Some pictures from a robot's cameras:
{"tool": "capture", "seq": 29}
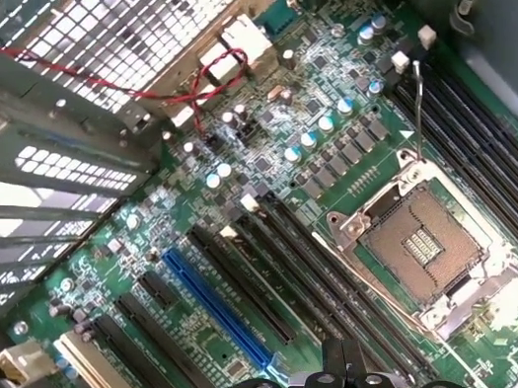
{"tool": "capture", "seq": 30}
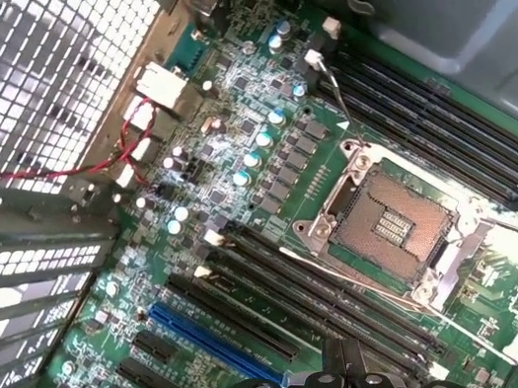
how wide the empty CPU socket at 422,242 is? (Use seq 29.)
approximately 5.9 centimetres
